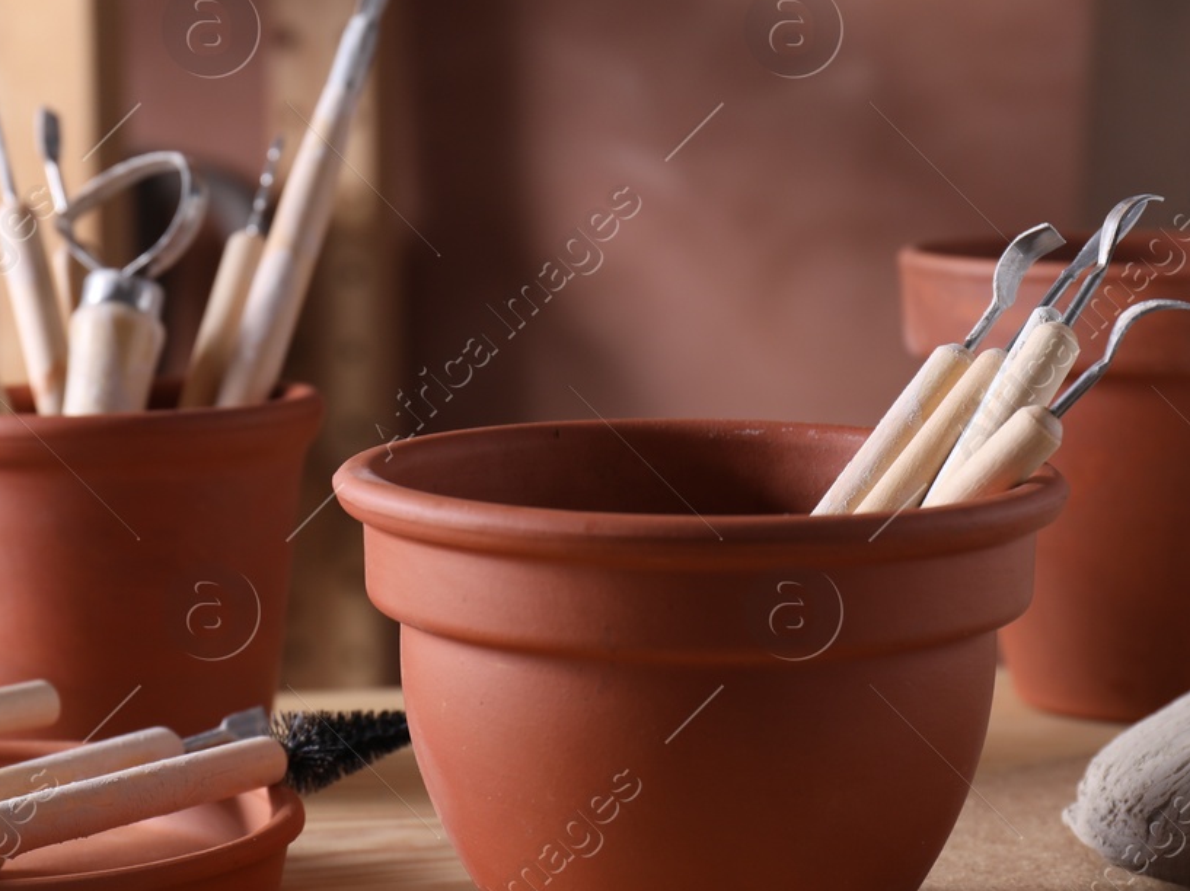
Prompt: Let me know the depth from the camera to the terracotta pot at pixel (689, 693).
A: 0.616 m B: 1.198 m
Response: A

